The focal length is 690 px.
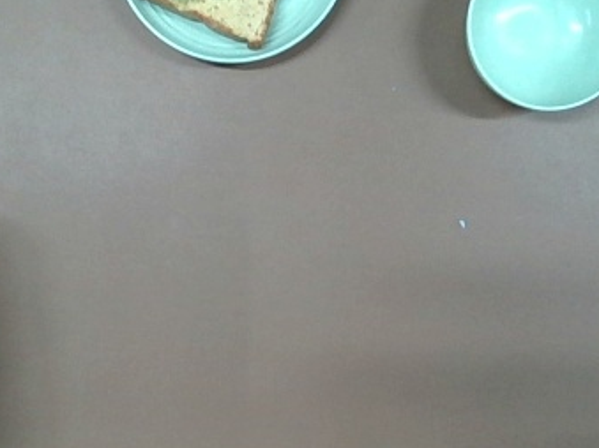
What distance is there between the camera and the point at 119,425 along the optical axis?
0.623 m

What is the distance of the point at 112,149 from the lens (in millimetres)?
607

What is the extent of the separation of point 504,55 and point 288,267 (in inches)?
10.16

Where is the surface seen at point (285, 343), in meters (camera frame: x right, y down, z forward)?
(-0.013, 0.109, 0.622)

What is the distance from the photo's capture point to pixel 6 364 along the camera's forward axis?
616 millimetres

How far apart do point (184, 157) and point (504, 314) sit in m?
0.320

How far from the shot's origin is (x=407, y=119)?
0.614 metres

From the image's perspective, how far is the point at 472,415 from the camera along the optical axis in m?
0.632

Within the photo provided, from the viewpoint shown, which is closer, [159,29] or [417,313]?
[159,29]

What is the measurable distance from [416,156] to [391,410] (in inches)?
9.16

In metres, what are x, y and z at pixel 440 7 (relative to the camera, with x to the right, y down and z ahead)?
(0.120, -0.184, 0.609)

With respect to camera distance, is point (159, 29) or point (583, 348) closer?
point (159, 29)

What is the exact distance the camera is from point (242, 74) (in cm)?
60.7

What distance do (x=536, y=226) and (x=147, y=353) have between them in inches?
14.52

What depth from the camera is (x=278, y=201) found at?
615 mm

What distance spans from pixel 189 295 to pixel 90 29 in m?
0.250

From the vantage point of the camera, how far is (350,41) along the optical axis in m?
0.608

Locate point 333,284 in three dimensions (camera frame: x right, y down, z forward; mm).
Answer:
(30, 56, 620)

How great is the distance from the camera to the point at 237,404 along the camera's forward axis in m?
0.625

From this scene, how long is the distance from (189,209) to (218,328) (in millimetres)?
112

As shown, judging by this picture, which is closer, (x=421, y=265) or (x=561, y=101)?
(x=561, y=101)
